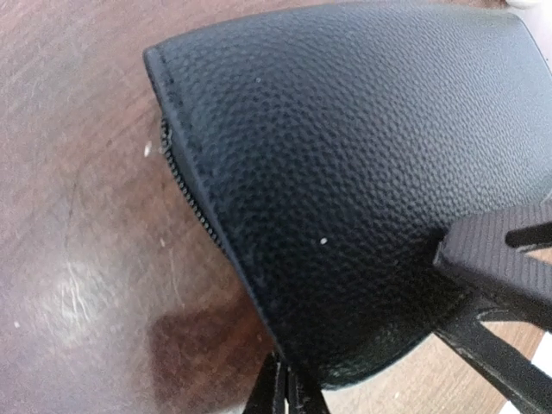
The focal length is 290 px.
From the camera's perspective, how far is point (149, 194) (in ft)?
0.27

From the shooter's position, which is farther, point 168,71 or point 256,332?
point 256,332

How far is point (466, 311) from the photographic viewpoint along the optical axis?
81 mm

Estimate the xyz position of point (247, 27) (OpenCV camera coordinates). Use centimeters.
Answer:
(-1.1, -5.8, 7.7)

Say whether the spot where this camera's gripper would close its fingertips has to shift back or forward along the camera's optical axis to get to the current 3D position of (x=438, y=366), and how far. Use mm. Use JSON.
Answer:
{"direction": "forward", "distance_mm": 33}

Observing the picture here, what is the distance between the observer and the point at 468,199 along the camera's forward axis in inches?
3.41

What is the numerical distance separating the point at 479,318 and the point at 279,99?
9.4 cm

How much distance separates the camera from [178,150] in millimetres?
77

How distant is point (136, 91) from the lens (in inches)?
3.06

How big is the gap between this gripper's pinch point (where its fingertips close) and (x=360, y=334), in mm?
31

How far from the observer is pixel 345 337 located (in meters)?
0.08

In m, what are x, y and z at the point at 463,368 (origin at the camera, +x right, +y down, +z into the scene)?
(0.109, 0.093, 0.136)

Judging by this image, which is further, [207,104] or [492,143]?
[492,143]

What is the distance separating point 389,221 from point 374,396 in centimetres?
8.8

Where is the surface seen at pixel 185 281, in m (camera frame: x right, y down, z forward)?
(-0.030, 0.020, 0.085)

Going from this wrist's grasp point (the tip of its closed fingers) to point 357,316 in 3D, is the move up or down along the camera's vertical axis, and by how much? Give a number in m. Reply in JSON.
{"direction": "up", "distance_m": 0.023}

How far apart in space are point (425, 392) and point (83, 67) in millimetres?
210

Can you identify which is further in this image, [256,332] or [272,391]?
[256,332]

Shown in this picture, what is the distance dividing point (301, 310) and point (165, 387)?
5.7 cm

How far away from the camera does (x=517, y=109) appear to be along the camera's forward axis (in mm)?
100

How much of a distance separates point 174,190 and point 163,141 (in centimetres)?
1.5

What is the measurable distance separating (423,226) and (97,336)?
0.359 ft

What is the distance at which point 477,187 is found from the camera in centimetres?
8.9

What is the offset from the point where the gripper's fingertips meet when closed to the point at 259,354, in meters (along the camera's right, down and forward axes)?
(-0.009, -0.005, 0.000)

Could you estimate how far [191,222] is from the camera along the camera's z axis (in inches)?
3.35
